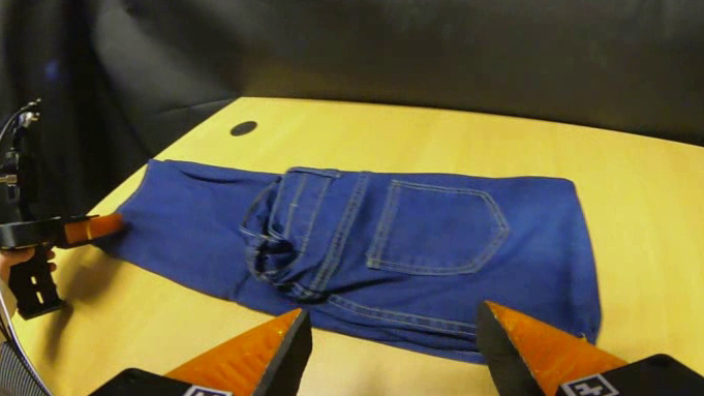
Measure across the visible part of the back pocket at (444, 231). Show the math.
Physical size ~ 13.2 cm
Edges: (378, 223), (504, 239)
Size in pixels = sqrt((504 - 378)**2 + (239 - 223)**2) = 127 px
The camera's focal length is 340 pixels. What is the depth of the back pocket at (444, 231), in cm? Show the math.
Depth = focal length * physical size / size in pixels = 340 * 13.2 / 127 = 35.3 cm
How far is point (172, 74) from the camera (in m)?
0.670
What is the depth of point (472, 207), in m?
0.365
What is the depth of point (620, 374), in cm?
6.7
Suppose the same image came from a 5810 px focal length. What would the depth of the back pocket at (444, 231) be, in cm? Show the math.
Depth = focal length * physical size / size in pixels = 5810 * 13.2 / 127 = 603.9 cm
